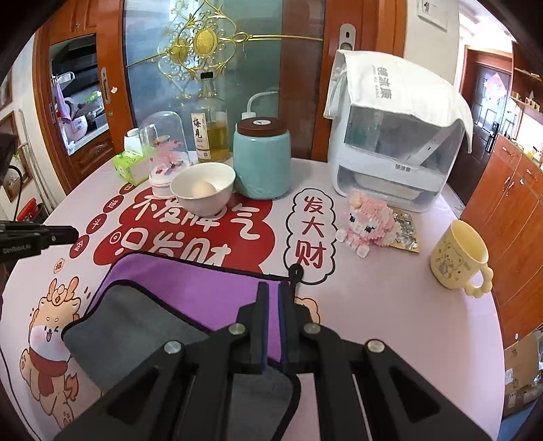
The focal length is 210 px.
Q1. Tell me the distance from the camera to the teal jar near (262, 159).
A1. approx. 32.6 cm

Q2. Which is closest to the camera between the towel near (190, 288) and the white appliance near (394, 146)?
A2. the towel

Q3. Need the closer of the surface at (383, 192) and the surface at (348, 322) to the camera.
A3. the surface at (348, 322)

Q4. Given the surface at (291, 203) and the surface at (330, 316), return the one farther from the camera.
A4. the surface at (291, 203)

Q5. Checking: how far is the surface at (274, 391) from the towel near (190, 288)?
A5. approx. 16.6 cm

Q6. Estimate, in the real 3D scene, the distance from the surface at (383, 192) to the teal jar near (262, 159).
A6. approx. 26.0 cm

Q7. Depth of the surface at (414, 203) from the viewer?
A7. approx. 38.1 cm

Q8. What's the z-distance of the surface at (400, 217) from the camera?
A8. approx. 35.8 cm

